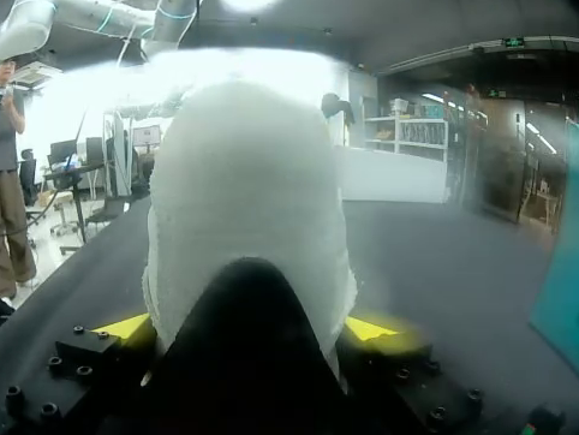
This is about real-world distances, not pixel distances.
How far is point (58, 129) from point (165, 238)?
17.347 ft

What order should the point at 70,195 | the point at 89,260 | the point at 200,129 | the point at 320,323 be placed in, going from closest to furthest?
the point at 200,129 < the point at 320,323 < the point at 89,260 < the point at 70,195

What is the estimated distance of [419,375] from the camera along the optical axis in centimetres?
6.2

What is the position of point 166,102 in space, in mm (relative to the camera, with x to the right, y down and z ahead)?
(-838, -833, 1515)

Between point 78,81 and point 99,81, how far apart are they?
1.501 ft

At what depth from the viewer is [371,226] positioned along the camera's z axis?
1.086ft

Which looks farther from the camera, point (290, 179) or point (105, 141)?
point (105, 141)

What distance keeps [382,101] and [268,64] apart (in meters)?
2.462

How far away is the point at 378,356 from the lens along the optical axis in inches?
2.87

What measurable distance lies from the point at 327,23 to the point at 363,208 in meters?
4.614

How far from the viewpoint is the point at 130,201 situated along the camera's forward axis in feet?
5.574

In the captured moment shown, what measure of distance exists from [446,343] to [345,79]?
548.6 centimetres

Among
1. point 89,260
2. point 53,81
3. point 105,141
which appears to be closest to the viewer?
point 89,260

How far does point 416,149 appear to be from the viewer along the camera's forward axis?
139.45 inches

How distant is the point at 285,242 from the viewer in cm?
7.3

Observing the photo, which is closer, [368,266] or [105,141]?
[368,266]

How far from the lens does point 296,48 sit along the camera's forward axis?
414.9 centimetres

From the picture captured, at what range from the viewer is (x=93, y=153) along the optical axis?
5.694ft

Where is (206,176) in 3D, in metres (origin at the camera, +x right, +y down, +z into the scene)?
(-0.022, -0.011, 0.065)

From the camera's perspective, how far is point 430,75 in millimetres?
3611

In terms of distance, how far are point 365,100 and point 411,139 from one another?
5.751 feet

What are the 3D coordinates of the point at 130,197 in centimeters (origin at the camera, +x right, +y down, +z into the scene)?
(-123.8, -17.1, 170.8)
